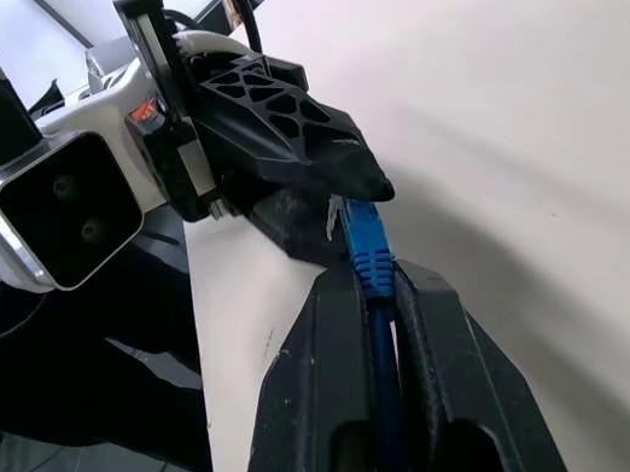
| estimated depth of the spot at (602,322) | 13 centimeters. |
| which farther the spot at (284,242) or the spot at (590,382) | The spot at (284,242). |
| closer to viewer the spot at (215,185) vs the spot at (625,385) | The spot at (625,385). |
| the spot at (331,138) distance from lens | 12 centimeters. |
| camera range to the spot at (525,415) | 6 centimeters. |
| d(the spot at (284,242), the spot at (215,185)) | 4 centimeters. |
| dist the spot at (525,415) to the spot at (331,138) | 8 centimeters. |
